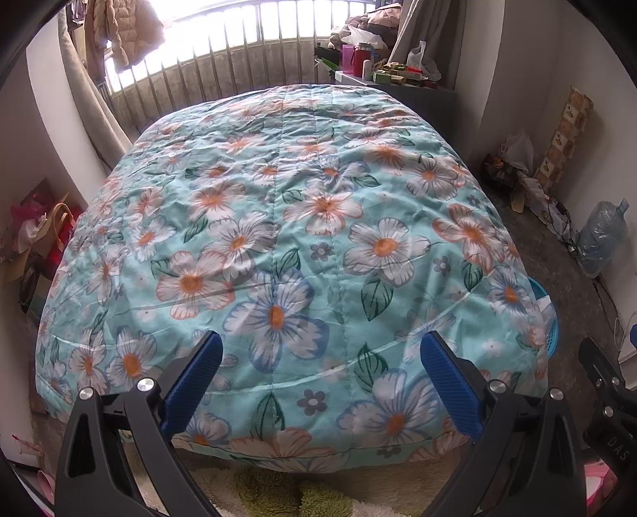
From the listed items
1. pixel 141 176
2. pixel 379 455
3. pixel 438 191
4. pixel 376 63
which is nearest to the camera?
pixel 379 455

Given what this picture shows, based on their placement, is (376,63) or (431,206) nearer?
(431,206)

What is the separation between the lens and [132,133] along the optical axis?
144.0 cm

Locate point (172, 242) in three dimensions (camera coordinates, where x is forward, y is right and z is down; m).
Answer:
(0.207, -0.141, -0.025)

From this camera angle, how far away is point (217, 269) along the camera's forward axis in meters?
0.189

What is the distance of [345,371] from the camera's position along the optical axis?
151 millimetres

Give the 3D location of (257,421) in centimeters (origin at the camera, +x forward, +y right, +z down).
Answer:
(13.3, -4.0, 9.9)

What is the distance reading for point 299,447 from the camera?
13.1 centimetres

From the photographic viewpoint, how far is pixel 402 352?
0.516 ft

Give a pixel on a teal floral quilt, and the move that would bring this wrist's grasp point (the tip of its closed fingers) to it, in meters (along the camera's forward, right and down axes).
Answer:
(295,223), offset (0.083, -0.020, -0.075)

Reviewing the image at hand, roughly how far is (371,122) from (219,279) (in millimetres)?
315

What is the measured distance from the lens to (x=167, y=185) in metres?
0.260

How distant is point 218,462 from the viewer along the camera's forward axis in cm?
15.9

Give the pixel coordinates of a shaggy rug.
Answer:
(279,489)

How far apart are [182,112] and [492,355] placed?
2.238 feet

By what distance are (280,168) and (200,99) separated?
7.315ft

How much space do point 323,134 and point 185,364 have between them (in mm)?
327

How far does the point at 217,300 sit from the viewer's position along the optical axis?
0.174 m

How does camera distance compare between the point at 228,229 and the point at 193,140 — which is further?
the point at 193,140
